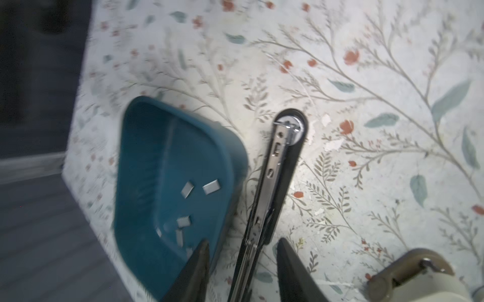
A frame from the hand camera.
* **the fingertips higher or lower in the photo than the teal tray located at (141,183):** lower
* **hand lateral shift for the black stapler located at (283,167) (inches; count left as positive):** -1.7
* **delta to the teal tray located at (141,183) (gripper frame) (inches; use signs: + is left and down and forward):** [+5.9, +2.7, +5.9]
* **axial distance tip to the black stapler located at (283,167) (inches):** 3.4
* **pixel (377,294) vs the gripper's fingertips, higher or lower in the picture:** lower
